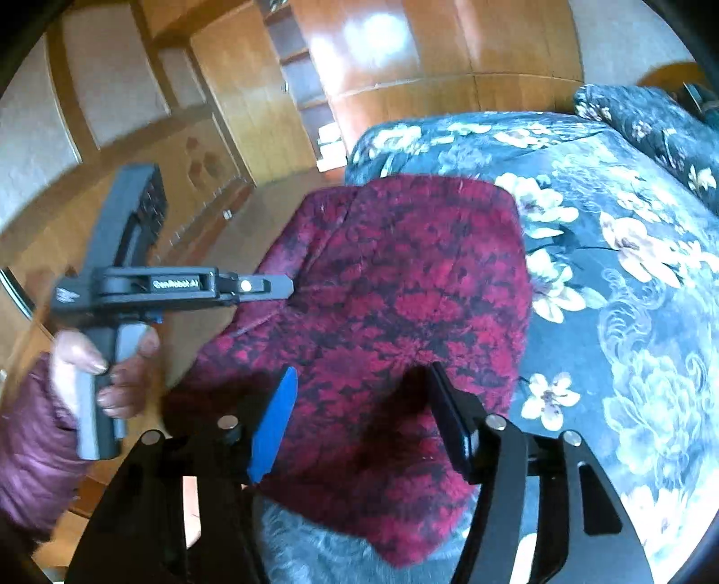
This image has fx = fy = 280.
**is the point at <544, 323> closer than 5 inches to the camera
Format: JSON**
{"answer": false}

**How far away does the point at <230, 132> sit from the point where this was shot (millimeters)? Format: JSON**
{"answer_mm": 2162}

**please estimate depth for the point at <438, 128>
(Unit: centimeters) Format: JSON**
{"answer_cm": 74.9}

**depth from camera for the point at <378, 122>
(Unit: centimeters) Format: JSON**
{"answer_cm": 169.8}

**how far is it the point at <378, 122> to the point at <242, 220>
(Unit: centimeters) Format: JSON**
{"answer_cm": 137.0}

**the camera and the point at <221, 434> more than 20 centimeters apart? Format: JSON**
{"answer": false}

